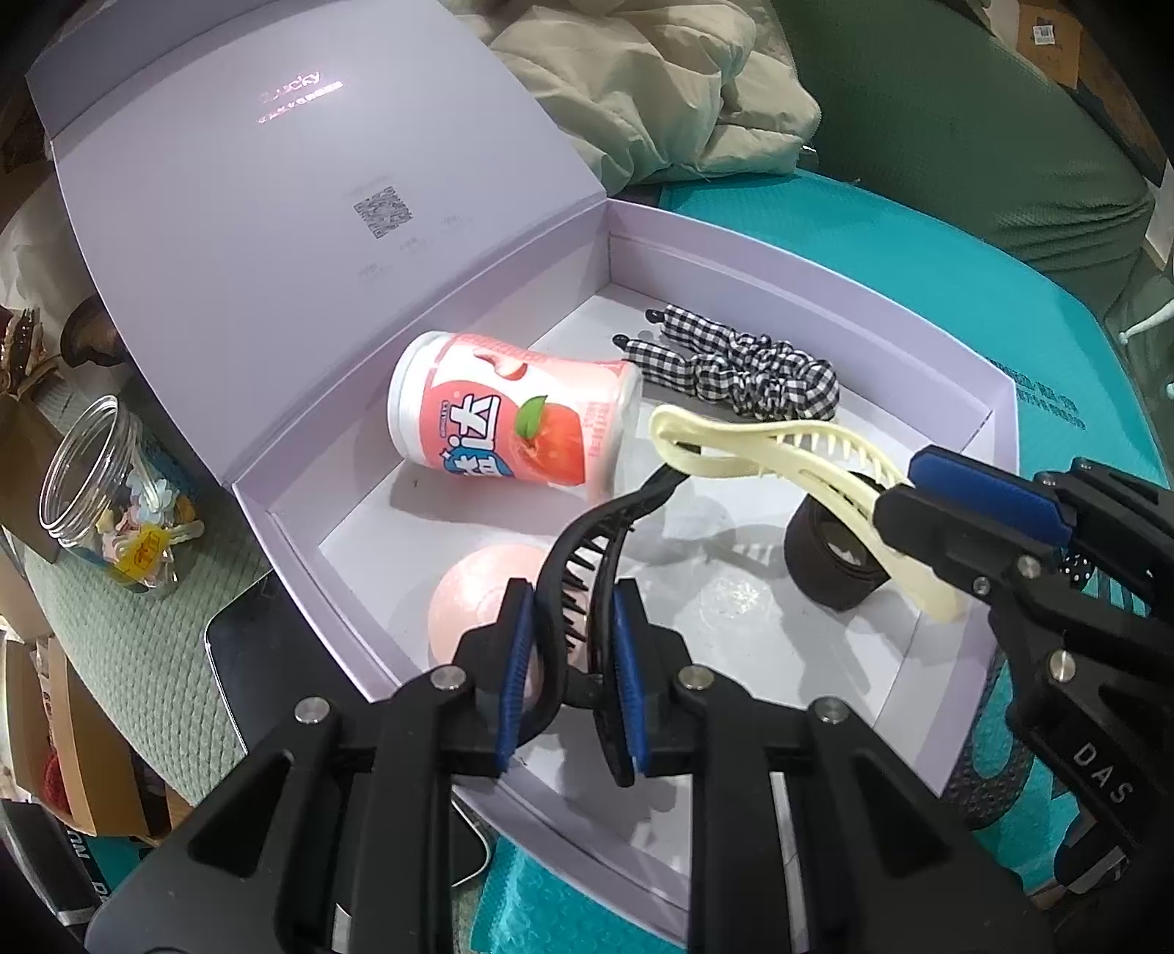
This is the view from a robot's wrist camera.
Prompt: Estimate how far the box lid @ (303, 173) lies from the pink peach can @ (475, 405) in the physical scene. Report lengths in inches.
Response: 4.9

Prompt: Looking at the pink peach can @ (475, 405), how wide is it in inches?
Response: 1.7

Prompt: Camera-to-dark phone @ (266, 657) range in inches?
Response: 5.4

